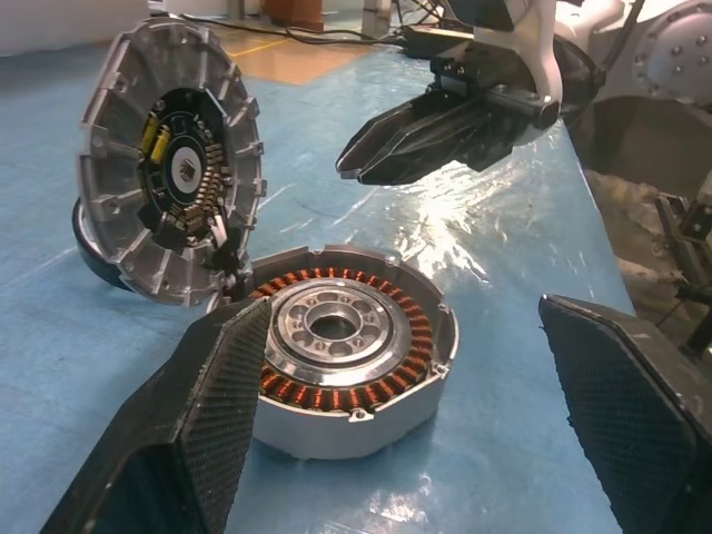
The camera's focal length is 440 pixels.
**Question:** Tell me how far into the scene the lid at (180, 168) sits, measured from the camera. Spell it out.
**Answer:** Fourteen centimetres

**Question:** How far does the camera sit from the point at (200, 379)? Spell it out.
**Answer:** Seven centimetres

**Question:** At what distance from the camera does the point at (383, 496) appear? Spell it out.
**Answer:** Fourteen centimetres

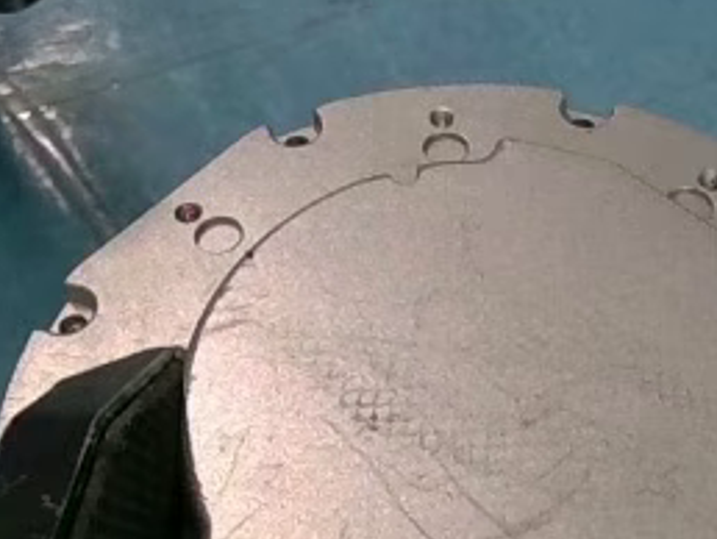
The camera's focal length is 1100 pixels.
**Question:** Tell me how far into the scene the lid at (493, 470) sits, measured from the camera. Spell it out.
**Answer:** Nine centimetres

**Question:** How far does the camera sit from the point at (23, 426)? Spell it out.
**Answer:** Eight centimetres

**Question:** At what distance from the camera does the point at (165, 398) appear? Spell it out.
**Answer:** Nine centimetres

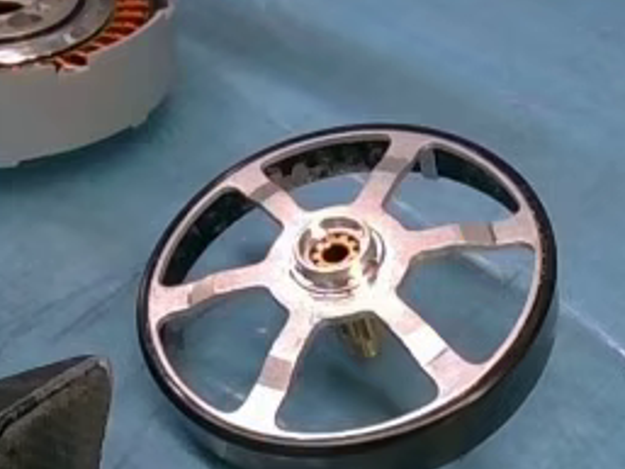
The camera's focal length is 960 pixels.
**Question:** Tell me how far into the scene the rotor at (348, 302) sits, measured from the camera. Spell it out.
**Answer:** Eighteen centimetres

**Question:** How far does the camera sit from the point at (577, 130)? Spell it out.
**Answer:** Twenty-eight centimetres

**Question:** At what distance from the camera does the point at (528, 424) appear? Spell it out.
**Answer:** Twenty centimetres

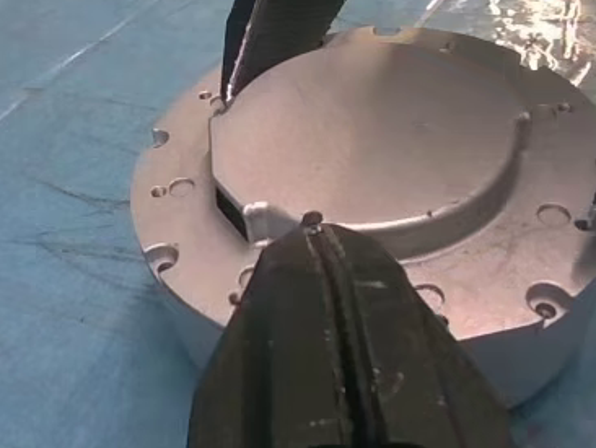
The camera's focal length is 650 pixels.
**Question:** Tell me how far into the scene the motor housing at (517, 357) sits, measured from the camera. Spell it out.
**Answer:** Ten centimetres

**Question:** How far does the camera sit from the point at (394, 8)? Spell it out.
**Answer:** Twenty-four centimetres

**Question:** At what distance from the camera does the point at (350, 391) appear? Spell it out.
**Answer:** Seven centimetres

